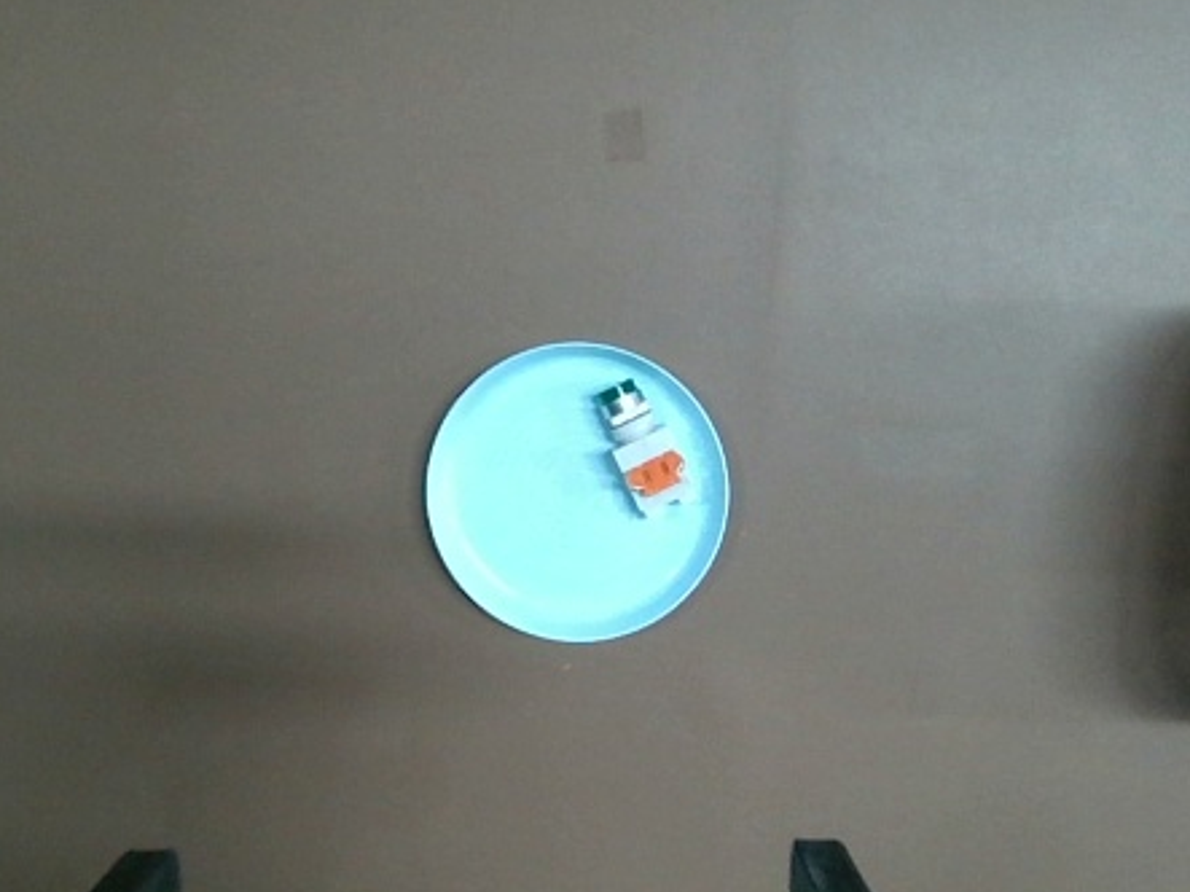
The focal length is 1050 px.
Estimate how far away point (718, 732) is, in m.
0.66
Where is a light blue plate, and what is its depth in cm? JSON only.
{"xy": [541, 536], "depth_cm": 64.7}
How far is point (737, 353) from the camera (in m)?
0.63
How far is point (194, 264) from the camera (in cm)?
63.8
